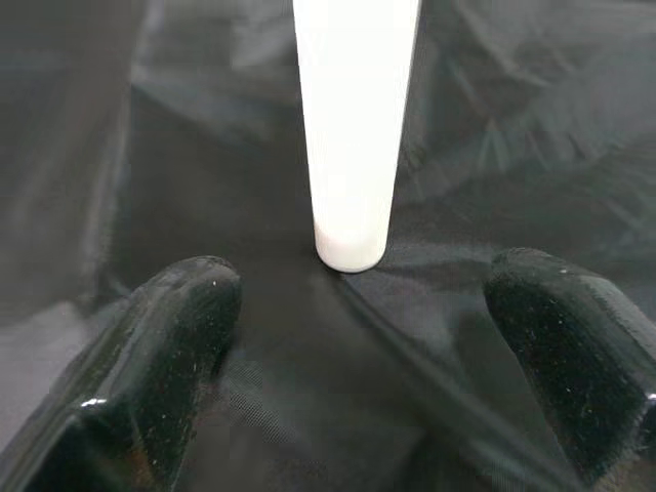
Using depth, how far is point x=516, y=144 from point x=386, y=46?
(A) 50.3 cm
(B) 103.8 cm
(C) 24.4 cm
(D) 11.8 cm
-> (D)
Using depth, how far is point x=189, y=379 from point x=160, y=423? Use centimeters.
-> 0.9 cm
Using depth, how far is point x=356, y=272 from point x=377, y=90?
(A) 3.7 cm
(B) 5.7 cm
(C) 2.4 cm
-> (B)
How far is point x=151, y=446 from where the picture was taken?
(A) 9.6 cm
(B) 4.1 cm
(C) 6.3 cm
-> (C)
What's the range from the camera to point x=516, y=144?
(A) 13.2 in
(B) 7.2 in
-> (B)
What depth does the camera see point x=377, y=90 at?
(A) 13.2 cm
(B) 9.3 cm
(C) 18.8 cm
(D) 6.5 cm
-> (B)
